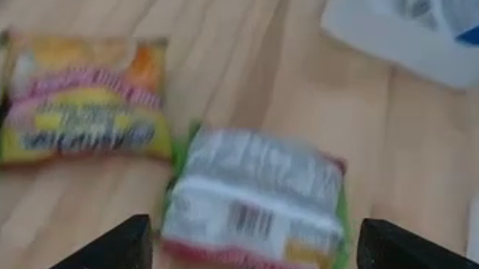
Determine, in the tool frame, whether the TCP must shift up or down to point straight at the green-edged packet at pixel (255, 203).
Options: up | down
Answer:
down
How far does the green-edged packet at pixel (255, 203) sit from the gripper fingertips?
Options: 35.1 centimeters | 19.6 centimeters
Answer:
19.6 centimeters
